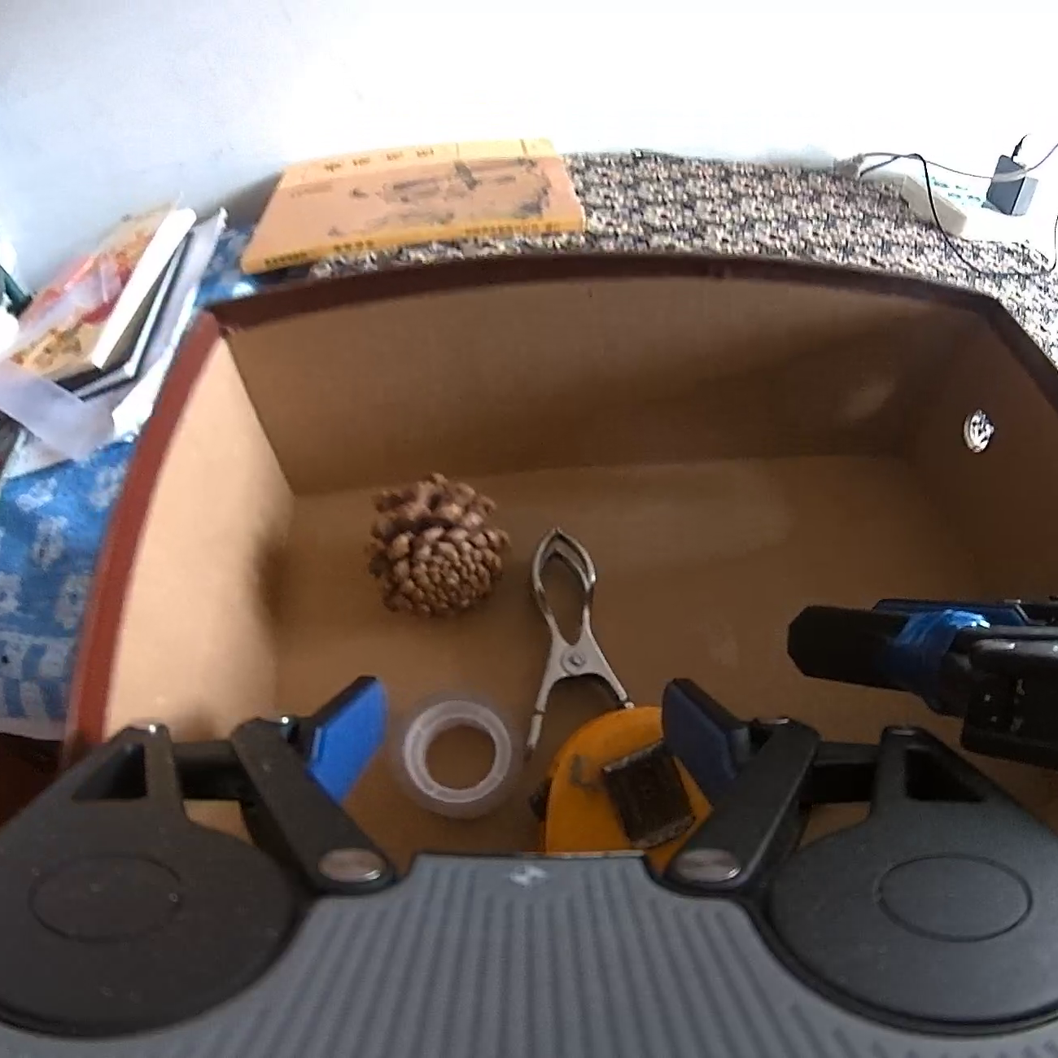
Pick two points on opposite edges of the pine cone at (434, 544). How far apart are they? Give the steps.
True size ≈ 4.9 cm
Edge pixels: (413, 483), (459, 612)
Size in the image = √((459 - 413)² + (612 - 483)²) = 137 px
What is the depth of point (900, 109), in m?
0.432
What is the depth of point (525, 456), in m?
0.258
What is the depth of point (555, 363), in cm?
21.7
